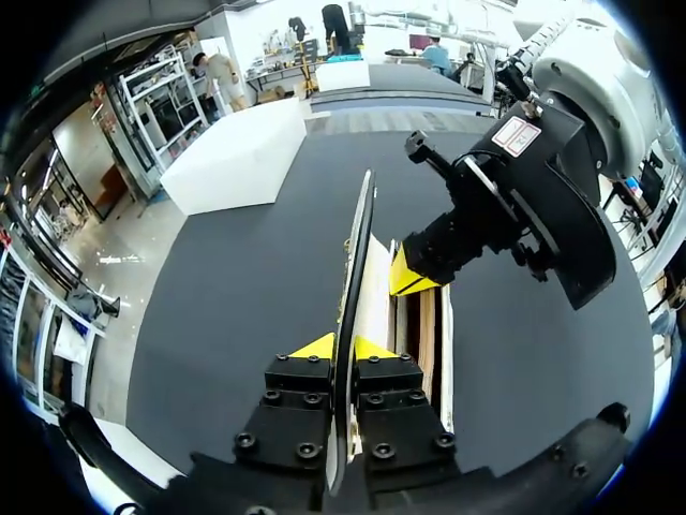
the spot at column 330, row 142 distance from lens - 646 millimetres.
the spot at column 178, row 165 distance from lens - 435 millimetres.
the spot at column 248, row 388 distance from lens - 266 millimetres.
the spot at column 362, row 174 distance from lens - 515 millimetres.
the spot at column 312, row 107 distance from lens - 997 millimetres.
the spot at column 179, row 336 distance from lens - 323 millimetres.
